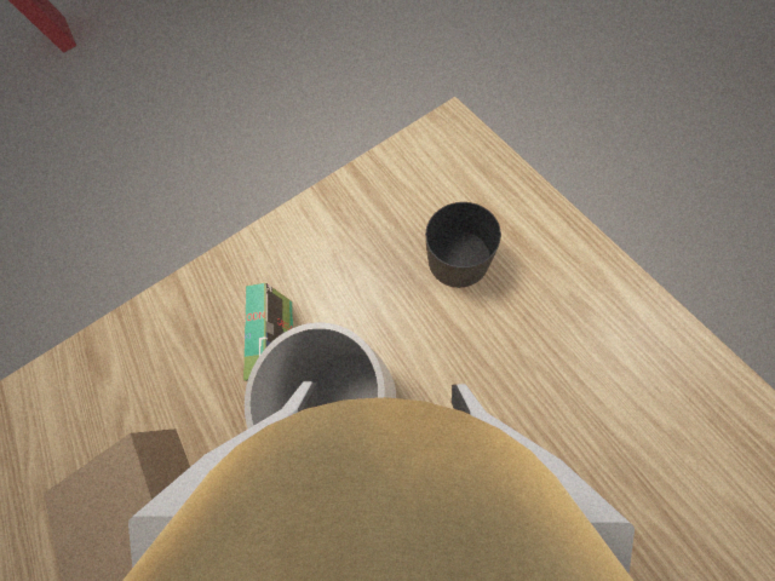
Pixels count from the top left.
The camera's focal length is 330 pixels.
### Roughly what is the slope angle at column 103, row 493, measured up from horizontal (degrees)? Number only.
0

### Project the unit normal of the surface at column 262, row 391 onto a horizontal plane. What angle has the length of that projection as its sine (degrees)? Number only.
90

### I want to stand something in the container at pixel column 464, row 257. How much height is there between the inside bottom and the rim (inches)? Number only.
2

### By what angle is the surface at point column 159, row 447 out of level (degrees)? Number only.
90

